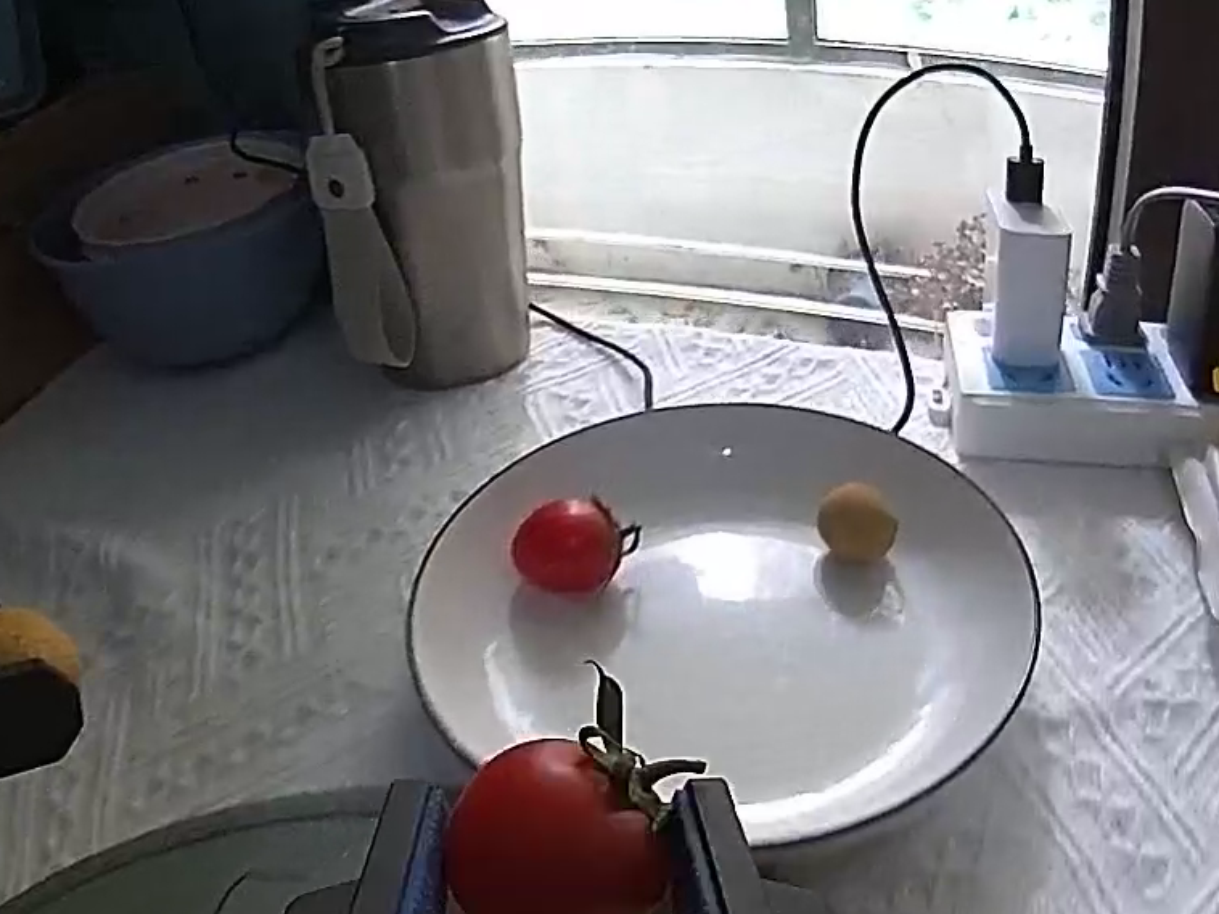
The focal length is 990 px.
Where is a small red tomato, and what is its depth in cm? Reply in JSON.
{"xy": [570, 546], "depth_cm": 29.7}
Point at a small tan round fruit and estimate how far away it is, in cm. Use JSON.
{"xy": [854, 522], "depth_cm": 29.5}
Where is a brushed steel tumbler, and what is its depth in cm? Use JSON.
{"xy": [425, 189], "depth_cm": 36.4}
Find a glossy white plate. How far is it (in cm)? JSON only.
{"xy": [891, 720], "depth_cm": 25.6}
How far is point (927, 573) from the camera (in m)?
0.29
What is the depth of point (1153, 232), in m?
0.33
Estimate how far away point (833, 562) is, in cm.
30.6
